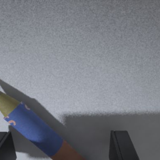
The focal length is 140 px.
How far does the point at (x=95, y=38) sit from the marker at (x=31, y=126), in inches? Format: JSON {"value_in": 2.6}
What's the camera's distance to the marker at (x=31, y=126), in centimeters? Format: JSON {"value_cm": 9.0}
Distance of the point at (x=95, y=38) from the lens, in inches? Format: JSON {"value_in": 3.4}
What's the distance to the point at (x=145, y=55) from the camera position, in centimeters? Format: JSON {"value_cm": 8.9}
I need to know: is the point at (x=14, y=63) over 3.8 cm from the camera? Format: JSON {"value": true}
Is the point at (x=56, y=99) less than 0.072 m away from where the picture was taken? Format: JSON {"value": false}
